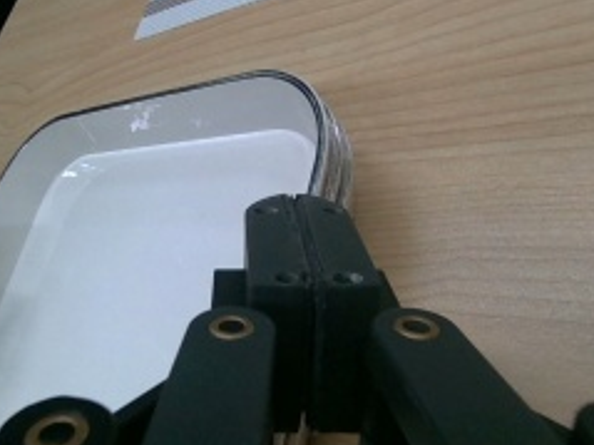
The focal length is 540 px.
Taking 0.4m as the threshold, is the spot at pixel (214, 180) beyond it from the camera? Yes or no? no
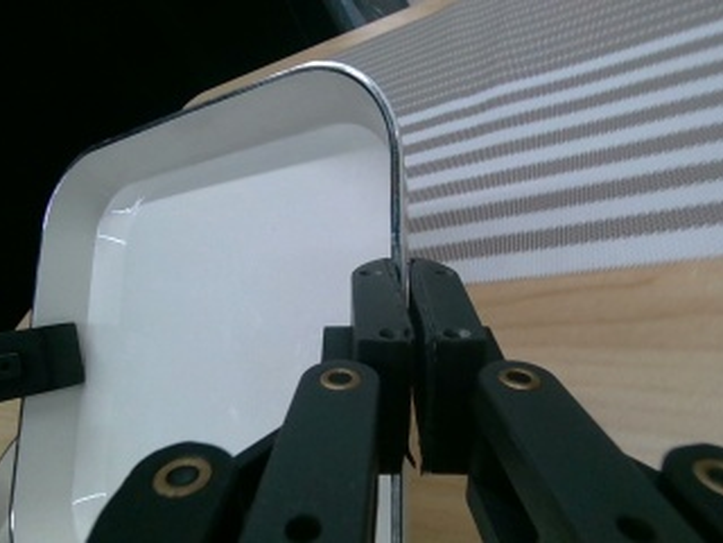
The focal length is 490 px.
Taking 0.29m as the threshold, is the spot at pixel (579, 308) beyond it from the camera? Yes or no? no
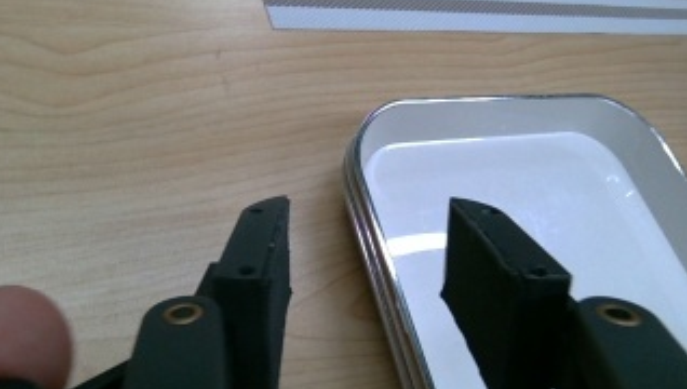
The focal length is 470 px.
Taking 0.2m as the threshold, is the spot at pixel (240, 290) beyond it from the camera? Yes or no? no
